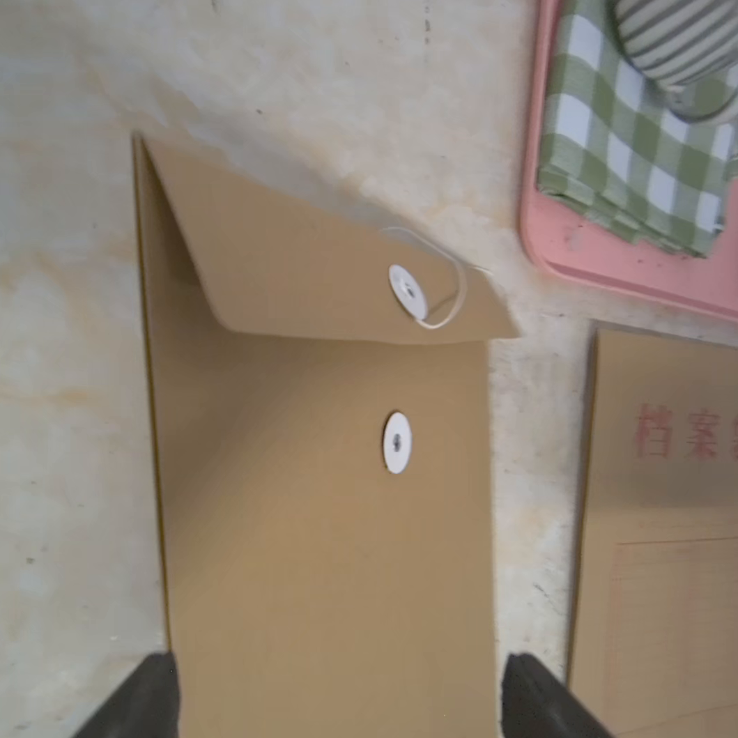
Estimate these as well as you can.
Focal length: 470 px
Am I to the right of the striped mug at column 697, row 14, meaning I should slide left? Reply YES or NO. NO
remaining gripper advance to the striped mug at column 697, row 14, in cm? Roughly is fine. around 26 centimeters
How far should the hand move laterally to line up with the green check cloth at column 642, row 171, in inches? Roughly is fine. right: 8 inches
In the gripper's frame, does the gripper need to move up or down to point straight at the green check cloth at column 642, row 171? up
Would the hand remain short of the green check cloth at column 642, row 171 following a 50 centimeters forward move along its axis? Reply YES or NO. NO
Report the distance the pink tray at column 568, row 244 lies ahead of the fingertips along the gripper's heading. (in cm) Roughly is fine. around 26 centimeters
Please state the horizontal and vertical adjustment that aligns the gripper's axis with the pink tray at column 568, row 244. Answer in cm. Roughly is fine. right: 16 centimeters and up: 4 centimeters
